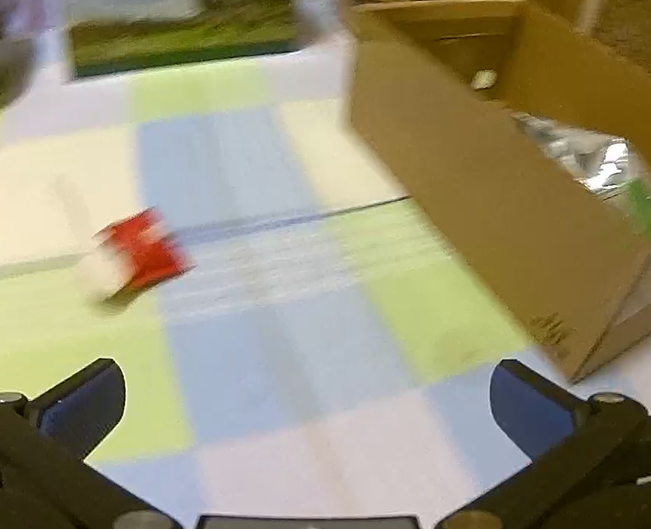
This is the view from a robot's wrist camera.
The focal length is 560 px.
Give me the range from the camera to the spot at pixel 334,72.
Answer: Approximately 63.7 centimeters
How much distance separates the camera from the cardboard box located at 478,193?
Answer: Approximately 39.0 centimeters
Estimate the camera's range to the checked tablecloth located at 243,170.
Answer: Approximately 48.9 centimeters
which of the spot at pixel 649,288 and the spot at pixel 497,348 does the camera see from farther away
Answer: The spot at pixel 497,348
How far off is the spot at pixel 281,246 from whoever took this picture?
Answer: Approximately 43.1 centimeters
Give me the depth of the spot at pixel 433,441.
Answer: Approximately 32.2 centimeters
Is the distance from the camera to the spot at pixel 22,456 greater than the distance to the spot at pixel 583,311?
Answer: No
